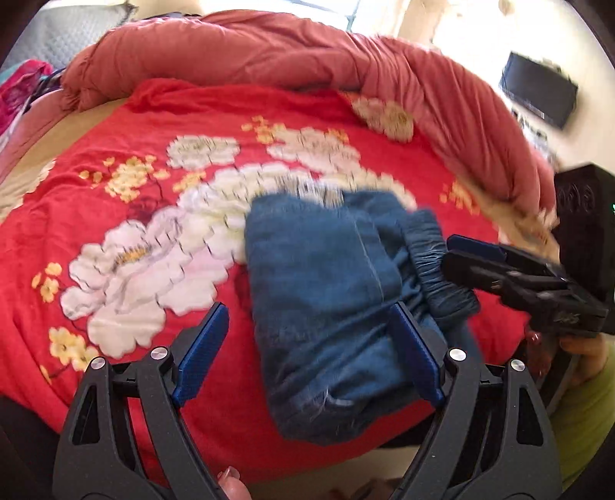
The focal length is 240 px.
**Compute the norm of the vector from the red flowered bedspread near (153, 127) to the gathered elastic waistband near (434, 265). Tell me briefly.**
About 463 mm apart.

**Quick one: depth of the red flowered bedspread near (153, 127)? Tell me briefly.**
Around 323 mm.

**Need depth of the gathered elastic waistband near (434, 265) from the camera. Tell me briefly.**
The camera is 140 mm from the gathered elastic waistband near (434, 265).

